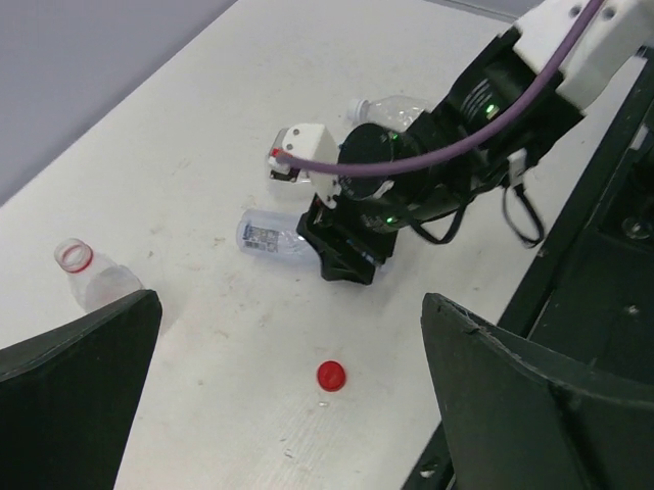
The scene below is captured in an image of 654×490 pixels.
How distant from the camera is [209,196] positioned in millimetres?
634

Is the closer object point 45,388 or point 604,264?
point 45,388

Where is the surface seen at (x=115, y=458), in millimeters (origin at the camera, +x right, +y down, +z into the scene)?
(-57, 57, 114)

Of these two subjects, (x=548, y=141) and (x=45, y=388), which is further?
(x=548, y=141)

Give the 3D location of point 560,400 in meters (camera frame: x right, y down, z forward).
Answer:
(0.037, 0.025, 0.071)

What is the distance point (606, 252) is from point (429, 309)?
480mm

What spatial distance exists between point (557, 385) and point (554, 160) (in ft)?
1.996

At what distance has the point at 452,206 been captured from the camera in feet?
1.190

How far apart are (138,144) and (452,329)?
69.8 cm

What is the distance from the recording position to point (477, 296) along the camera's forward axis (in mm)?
521

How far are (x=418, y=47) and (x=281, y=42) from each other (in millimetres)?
241

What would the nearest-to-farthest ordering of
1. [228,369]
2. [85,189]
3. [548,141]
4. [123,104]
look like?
1. [548,141]
2. [228,369]
3. [85,189]
4. [123,104]

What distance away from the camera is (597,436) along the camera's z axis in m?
0.062

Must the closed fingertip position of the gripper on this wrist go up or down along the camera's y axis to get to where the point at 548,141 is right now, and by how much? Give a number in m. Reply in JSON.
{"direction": "up", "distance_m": 0.093}

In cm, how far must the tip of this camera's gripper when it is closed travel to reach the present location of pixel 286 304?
39.5

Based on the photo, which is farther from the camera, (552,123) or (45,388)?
(552,123)

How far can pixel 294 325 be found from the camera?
0.524 meters

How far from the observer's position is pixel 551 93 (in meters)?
0.297

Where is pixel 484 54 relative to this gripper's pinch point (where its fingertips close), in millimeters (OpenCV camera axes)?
(128, -158, 180)

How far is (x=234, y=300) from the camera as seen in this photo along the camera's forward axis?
54.8 centimetres

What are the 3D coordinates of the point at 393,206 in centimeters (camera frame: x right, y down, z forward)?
(5.1, -2.9, 34.1)

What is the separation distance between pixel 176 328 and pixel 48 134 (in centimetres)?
41.7

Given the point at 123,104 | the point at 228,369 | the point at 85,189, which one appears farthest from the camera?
the point at 123,104

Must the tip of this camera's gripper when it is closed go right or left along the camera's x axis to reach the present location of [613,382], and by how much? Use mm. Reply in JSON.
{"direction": "right", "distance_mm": 64}

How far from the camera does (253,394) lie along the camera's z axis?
48.8 cm

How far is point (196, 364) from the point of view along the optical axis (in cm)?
51.1

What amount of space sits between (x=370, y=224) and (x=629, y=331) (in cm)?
30.7
